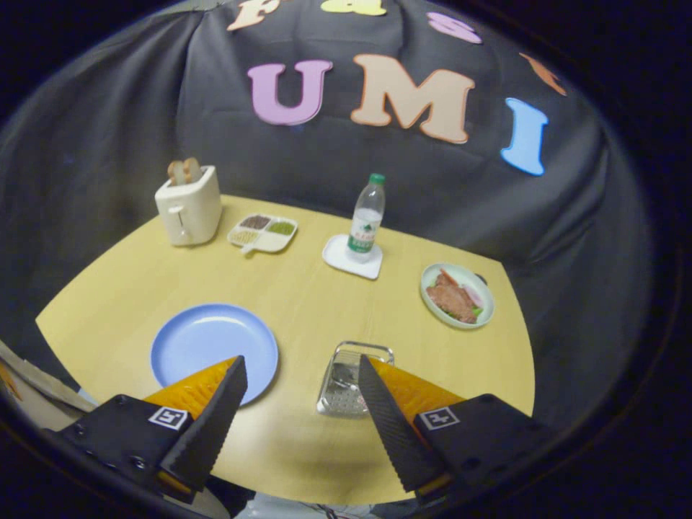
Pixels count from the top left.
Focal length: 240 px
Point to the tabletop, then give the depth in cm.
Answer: (305, 303), 43.6cm
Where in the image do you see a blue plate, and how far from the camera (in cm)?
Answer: (205, 346), 31.1cm
